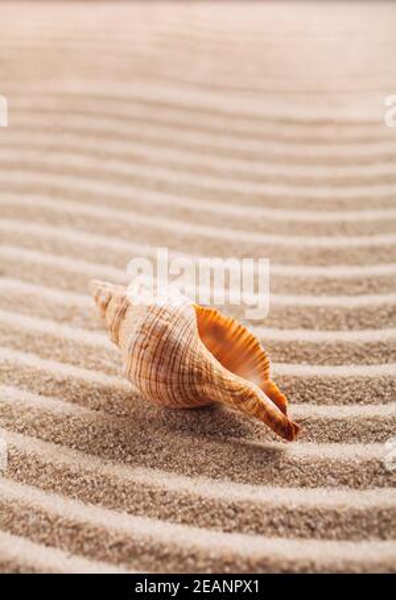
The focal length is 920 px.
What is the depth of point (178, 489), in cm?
31.4
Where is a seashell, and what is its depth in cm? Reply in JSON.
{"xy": [192, 355], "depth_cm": 32.1}
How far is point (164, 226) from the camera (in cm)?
44.5
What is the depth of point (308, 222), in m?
0.44
